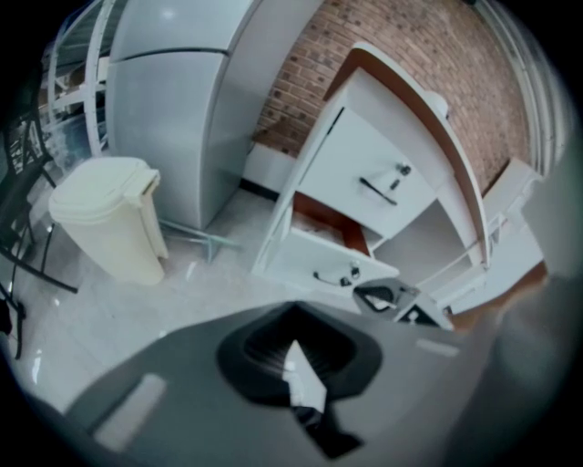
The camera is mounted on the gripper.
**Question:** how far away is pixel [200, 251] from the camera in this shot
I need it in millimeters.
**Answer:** roughly 561 mm

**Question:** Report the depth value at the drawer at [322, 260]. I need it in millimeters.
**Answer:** roughly 258 mm

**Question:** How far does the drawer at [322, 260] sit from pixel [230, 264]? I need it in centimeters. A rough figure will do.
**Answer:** roughly 48 cm

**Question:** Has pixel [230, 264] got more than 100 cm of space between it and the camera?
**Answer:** no

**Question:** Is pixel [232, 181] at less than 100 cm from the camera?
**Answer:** yes

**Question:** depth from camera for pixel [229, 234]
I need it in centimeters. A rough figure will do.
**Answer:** roughly 68 cm

